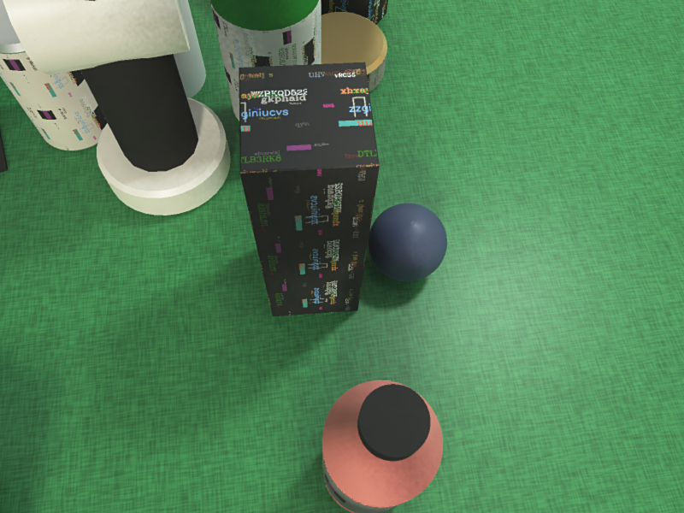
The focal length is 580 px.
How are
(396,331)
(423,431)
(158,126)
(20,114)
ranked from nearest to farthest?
1. (423,431)
2. (158,126)
3. (396,331)
4. (20,114)

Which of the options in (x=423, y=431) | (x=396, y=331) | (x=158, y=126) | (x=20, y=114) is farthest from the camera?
(x=20, y=114)

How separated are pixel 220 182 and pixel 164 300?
0.110 metres

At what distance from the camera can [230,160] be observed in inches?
20.00

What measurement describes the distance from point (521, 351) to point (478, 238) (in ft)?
0.332

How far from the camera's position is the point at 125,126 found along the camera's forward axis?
1.357 ft

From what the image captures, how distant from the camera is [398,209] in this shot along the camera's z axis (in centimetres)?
43.1

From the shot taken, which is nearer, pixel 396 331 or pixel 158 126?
pixel 158 126

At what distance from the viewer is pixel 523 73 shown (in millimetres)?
569

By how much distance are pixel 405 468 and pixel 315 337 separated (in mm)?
193

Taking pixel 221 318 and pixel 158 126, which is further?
pixel 221 318

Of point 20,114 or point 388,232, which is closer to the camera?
point 388,232

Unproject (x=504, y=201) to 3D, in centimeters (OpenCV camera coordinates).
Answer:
(14.2, -4.8, 50.3)

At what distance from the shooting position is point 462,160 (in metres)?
0.521

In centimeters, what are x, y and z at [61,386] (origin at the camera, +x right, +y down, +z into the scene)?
(-20.5, 9.5, 42.1)

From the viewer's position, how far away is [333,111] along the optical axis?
290mm

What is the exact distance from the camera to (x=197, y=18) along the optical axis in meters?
0.589

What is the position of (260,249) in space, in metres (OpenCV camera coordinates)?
(-0.049, -0.004, 0.345)

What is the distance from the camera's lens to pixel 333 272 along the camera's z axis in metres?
0.384

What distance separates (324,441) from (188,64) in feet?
1.211

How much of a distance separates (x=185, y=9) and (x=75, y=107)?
0.121m

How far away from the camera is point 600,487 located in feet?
1.317

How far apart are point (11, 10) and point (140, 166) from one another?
0.539ft
